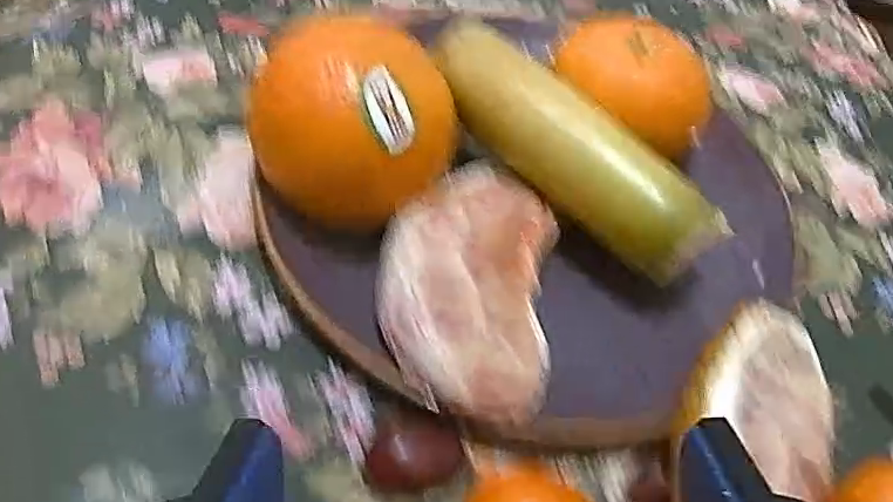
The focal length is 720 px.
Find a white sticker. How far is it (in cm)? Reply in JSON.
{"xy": [388, 112], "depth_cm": 19.6}
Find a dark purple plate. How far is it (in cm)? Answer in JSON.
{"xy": [629, 339], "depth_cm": 22.5}
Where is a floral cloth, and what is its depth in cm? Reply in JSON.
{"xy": [24, 307], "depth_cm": 18.2}
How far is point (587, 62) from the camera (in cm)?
25.2
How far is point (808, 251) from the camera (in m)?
0.27
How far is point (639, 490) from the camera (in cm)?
19.1
